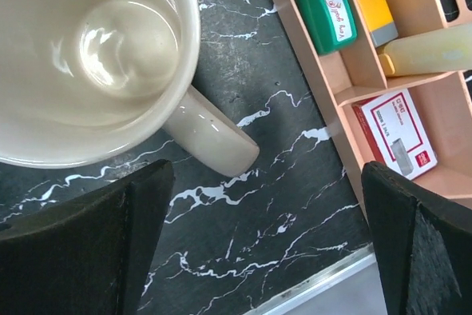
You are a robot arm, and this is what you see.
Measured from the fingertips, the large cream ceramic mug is 14.5 cm away.
